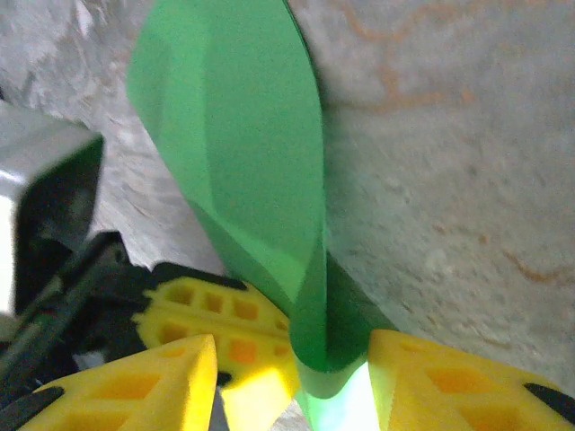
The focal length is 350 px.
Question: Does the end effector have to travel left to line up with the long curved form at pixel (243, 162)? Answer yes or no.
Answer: Yes

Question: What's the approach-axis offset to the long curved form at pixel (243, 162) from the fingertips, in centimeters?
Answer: It's 5.3cm.

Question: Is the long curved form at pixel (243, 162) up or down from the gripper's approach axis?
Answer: Move the gripper up.

